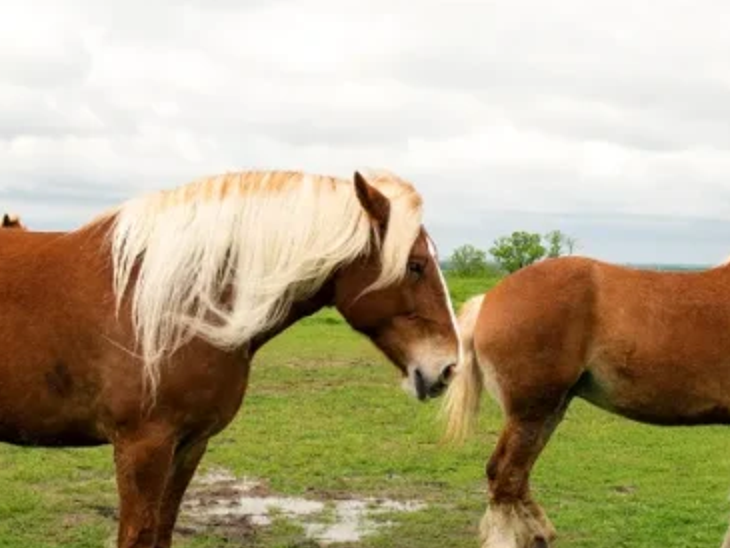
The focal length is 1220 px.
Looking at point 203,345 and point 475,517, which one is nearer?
point 203,345

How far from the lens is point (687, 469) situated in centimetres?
1062

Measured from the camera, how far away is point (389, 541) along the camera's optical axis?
768 centimetres

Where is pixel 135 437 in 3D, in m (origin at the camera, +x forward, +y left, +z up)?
(4.80, 0.92, -0.65)

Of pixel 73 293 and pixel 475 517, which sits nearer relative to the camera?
pixel 73 293

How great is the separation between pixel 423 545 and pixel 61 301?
3465 millimetres

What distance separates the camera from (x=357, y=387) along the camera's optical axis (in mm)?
15049

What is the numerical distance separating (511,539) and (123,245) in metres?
2.91

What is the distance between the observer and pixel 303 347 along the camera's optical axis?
19448 millimetres

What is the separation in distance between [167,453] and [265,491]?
168 inches

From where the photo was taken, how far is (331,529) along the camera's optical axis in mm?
7907

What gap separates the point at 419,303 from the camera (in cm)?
489

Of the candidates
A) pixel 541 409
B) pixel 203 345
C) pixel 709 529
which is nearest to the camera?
pixel 203 345

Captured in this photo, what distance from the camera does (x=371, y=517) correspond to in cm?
833

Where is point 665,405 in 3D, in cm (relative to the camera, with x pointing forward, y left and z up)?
(690, -160, -71)

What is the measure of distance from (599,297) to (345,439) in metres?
4.81

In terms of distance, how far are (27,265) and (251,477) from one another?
468 cm

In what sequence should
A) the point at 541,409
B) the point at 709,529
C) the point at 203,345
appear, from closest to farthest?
1. the point at 203,345
2. the point at 541,409
3. the point at 709,529

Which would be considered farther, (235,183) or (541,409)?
(541,409)

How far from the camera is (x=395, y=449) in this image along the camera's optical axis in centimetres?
1098

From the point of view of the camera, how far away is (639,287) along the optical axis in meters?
7.05

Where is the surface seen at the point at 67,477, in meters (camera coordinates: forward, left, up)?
(9.22, 2.30, -1.57)

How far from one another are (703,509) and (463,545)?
7.06ft
